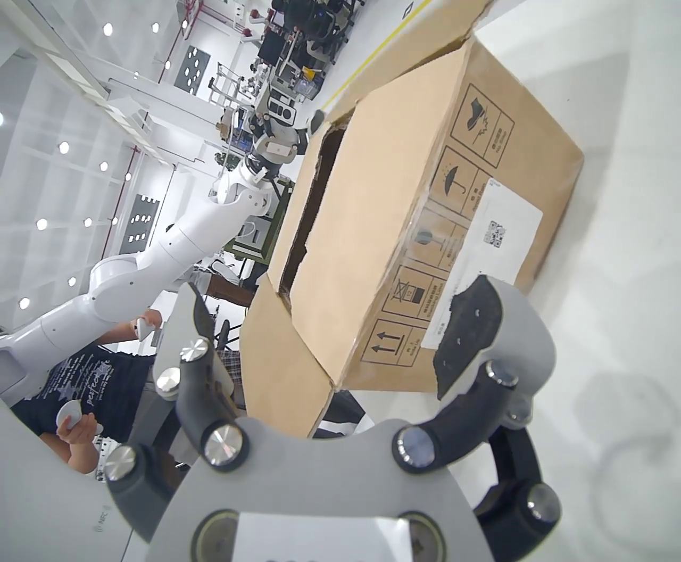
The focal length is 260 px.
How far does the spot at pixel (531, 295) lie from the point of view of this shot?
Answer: Approximately 0.219 m
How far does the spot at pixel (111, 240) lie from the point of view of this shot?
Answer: Approximately 5.859 m
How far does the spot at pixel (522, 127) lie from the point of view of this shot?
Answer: Approximately 0.157 m
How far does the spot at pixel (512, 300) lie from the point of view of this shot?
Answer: Approximately 0.078 m
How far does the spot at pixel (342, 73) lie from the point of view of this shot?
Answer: Approximately 3.435 m
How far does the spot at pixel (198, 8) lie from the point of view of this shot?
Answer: Approximately 4.837 m
